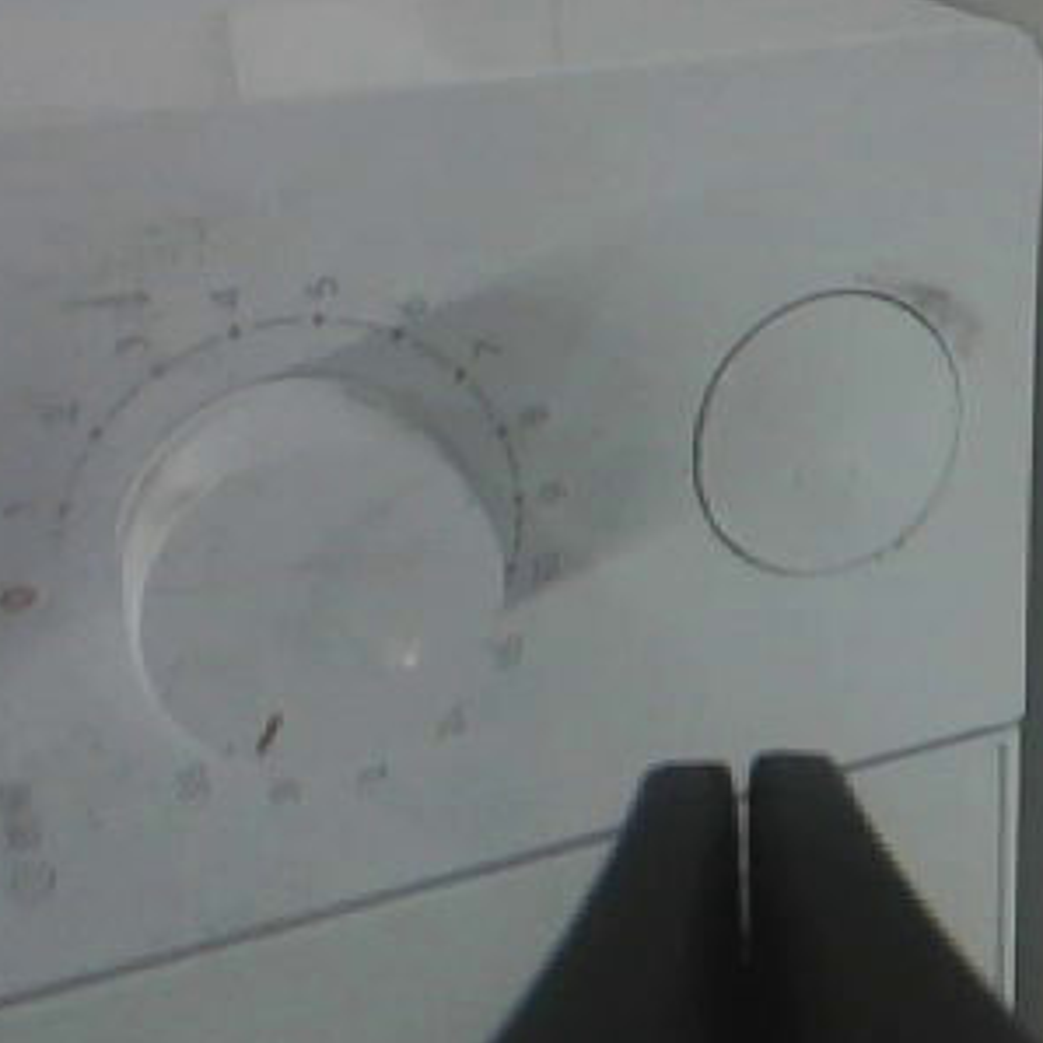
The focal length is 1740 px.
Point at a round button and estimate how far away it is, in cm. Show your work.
Pixel: (831, 411)
Opposite edges: (829, 292), (829, 572)
Size in pixels = 572 - 292 = 280 px
Physical size ≈ 3.4 cm
Distance from the camera = focal length × physical size / size in pixels = 1740 × 3.4 / 280 = 21.1 cm
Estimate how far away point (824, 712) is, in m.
0.218
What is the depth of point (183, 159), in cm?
16.9
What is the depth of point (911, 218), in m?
0.201
